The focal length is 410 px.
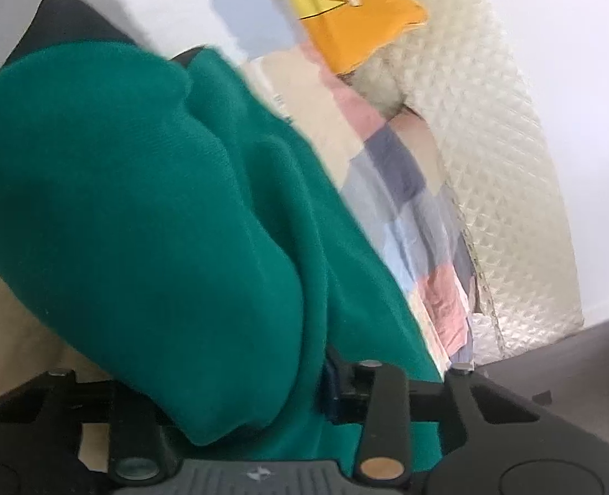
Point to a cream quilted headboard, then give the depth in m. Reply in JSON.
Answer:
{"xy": [511, 178], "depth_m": 1.151}

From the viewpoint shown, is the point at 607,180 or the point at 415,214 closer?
the point at 415,214

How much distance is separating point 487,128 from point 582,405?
4.100 ft

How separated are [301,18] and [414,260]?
1.919ft

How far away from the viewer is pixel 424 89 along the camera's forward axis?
1081 mm

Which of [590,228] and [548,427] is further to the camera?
[590,228]

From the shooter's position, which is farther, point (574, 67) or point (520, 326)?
point (520, 326)

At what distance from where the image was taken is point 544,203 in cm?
116.5

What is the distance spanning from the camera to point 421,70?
1.060m

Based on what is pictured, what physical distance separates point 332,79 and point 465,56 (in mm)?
507

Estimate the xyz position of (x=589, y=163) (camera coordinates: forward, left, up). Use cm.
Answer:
(112.7, -95.4, 27.5)

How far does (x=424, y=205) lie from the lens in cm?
89.9

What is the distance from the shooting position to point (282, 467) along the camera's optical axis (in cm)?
6.3

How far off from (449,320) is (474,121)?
1.869ft

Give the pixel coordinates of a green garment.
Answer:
(151, 234)

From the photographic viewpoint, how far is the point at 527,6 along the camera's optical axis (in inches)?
38.21

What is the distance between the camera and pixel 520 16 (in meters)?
0.989

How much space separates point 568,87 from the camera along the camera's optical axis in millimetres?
1046

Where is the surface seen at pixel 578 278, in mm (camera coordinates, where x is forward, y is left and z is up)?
(1295, -1016, -110)

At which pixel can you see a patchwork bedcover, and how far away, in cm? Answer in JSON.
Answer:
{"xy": [406, 167], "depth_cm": 88.1}
